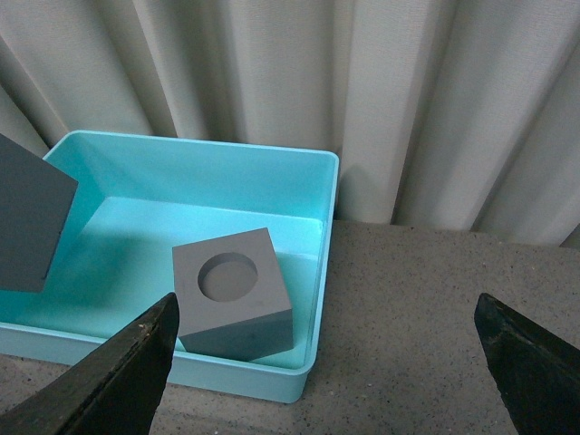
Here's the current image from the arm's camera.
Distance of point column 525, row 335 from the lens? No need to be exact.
8 centimeters.
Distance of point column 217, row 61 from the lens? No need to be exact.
38 centimeters.
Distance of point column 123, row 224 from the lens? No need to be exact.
46 centimeters.
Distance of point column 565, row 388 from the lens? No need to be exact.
7 centimeters.
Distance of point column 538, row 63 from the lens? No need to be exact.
29 centimeters.
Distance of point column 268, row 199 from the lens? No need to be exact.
45 centimeters.
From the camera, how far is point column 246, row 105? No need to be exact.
39 centimeters.
